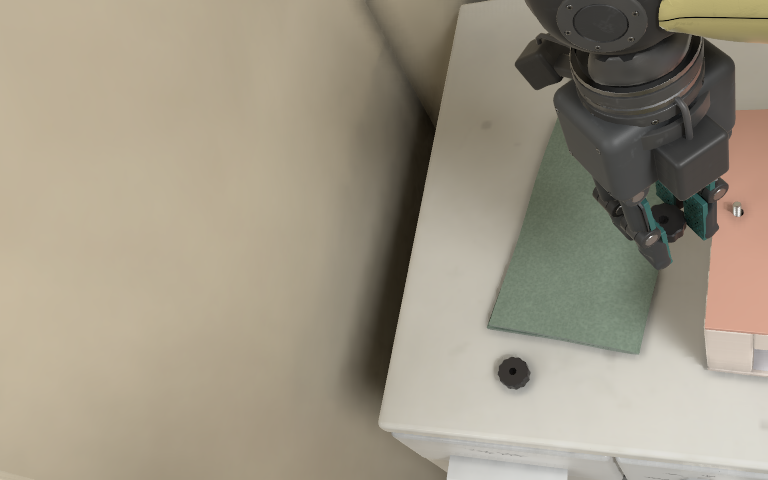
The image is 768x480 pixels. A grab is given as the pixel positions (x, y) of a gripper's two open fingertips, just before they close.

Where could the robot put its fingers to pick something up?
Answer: [[494, 391], [537, 359]]

